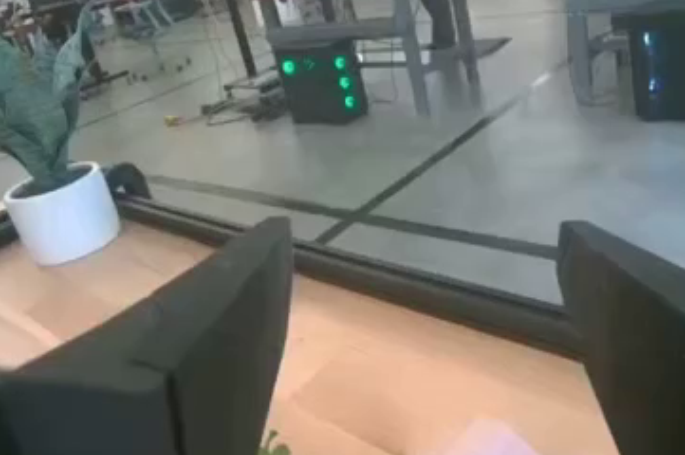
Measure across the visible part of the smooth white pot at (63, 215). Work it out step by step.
Real span ≈ 7.4 cm
Edges: (54, 189), (80, 257)
Span in the image = √((80 − 54)² + (257 − 189)²) = 73 px
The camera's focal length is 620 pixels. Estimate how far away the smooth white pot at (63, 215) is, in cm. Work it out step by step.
Distance from the camera = focal length × real span ÷ span in the image = 620 × 7.4 ÷ 73 = 62.8 cm
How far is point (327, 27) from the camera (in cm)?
362.6
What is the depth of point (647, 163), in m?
2.49
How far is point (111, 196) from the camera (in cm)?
70.4
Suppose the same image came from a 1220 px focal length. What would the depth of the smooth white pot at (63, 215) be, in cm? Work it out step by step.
Distance from the camera = focal length × real span ÷ span in the image = 1220 × 7.4 ÷ 73 = 123.7 cm
